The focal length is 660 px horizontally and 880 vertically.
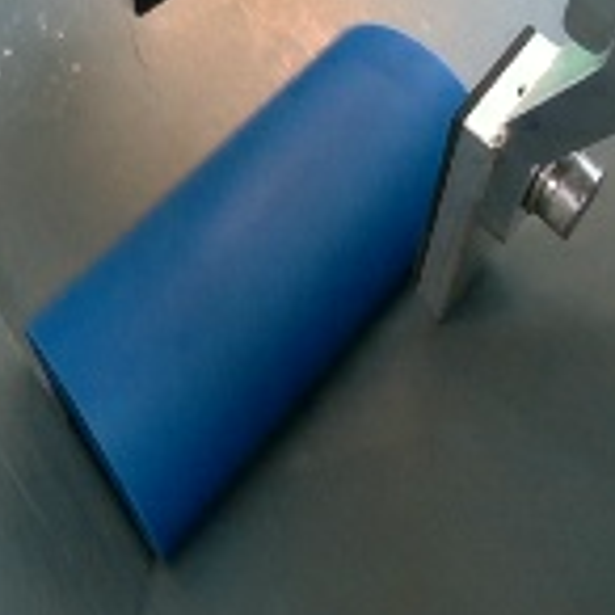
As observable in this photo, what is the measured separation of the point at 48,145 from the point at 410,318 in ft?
0.363

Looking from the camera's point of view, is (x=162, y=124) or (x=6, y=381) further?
(x=162, y=124)

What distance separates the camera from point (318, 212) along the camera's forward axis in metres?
0.137

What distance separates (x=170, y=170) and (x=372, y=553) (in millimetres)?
95

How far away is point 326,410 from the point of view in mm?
159

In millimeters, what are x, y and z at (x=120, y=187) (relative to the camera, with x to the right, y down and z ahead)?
(-53, -26, 182)

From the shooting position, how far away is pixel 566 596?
14.6 centimetres

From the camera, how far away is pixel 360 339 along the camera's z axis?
16.7cm

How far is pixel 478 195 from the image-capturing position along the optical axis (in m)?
0.130

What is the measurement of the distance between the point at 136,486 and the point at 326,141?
67mm

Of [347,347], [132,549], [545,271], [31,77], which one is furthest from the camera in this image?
[31,77]

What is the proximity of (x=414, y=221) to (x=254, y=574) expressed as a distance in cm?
6.7

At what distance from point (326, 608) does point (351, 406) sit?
35mm

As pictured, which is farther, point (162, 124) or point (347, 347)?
point (162, 124)

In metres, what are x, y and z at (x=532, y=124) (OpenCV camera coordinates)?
(0.038, -0.024, 0.114)

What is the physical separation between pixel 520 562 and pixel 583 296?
0.056m

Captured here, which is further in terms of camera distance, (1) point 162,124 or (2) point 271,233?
(1) point 162,124

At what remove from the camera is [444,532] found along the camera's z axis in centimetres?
15.0

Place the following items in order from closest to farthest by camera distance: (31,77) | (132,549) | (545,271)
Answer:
(132,549) → (545,271) → (31,77)

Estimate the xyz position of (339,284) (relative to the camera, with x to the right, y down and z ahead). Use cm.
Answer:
(0.6, -0.4, 13.8)

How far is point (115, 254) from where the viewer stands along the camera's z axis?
135 millimetres

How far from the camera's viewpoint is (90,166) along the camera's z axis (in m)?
0.184

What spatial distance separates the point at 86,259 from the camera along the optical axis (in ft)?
0.565
